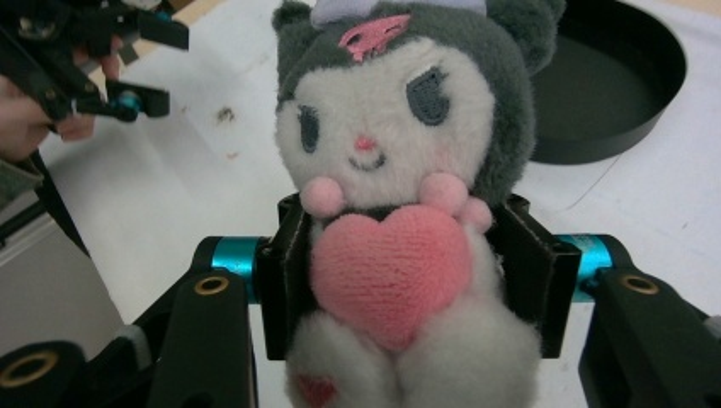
<question>Am I right that the pink heart located at (391, 266) is wider than 0.01 metres? True or false?</question>
<answer>True</answer>
<question>distance from camera to the pink heart located at (391, 266) (m)? Digits only.</question>
<answer>0.067</answer>
<question>Depth reading at the plush toy (m)? Digits only.</question>
<answer>0.077</answer>
